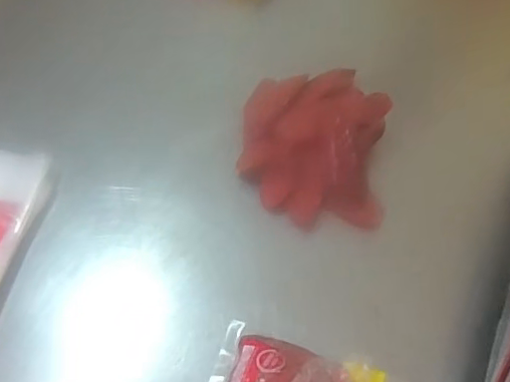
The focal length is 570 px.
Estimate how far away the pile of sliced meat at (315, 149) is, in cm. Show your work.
Endpoints: (305, 75), (305, 230)
Actual size ≈ 14.0 cm
Size in the image = 230 - 75 = 155 px
Depth = focal length * actual size / size in the image = 570 * 14.0 / 155 = 51.5 cm
